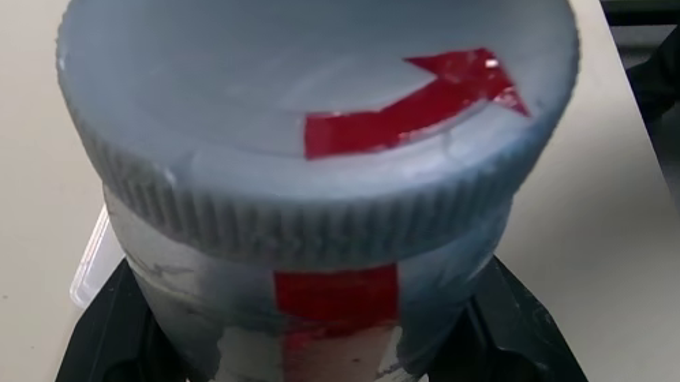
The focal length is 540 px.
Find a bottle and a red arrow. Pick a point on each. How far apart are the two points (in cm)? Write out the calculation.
Bottle: pixel (302, 328), depth ≈ 6.5 cm
Red arrow: pixel (411, 112), depth ≈ 5.1 cm
Offset in the image plane ≈ 2.5 cm
Depth offset = 6.5 - 5.1 = 1.4 cm
Distance = √(offset in the image plane² + depth offset²) = √(2.5² + 1.4²) = 2.9 cm
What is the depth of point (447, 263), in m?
0.062
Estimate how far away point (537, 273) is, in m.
0.263
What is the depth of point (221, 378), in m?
0.086
